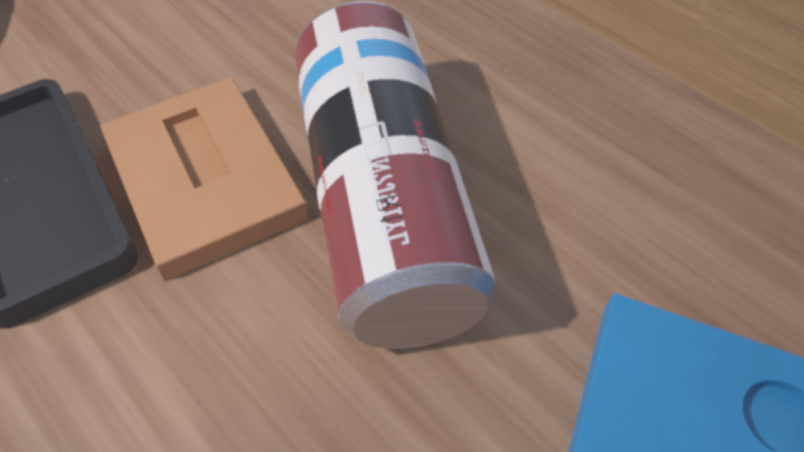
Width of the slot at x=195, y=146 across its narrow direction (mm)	16
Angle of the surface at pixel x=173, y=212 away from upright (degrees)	90
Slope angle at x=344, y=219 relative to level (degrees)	49
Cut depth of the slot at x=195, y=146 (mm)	5
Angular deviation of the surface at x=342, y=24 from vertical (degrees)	76
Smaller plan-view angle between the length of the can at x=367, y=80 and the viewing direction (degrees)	14
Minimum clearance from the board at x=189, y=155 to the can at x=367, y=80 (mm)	8
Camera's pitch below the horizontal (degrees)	56
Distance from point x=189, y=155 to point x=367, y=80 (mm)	90
